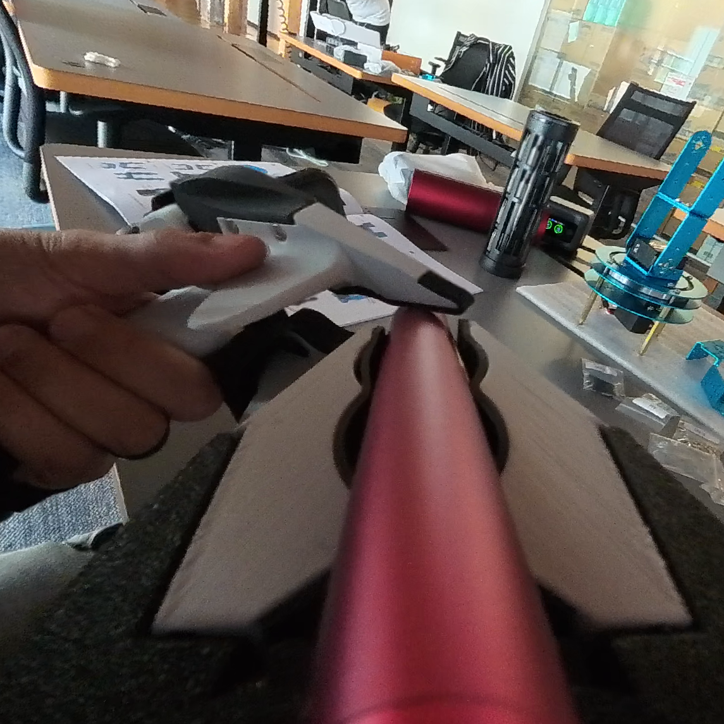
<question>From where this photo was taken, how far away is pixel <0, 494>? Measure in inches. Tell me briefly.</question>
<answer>In camera coordinates, pixel <0, 494> has a depth of 7.4 inches.</answer>
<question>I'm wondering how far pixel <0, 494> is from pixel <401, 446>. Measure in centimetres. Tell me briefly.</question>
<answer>The vector from pixel <401, 446> to pixel <0, 494> has a length of 17.1 centimetres.</answer>
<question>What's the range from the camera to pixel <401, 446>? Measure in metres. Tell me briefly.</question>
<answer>Relative to the camera, pixel <401, 446> sits at a depth of 0.074 metres.</answer>
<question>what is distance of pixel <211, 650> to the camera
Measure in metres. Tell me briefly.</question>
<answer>Seen from the camera, pixel <211, 650> lies at a depth of 0.062 metres.</answer>
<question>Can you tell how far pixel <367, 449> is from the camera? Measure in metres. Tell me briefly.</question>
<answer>The distance from the camera to pixel <367, 449> is 0.079 metres.</answer>
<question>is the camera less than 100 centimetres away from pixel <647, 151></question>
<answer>no</answer>
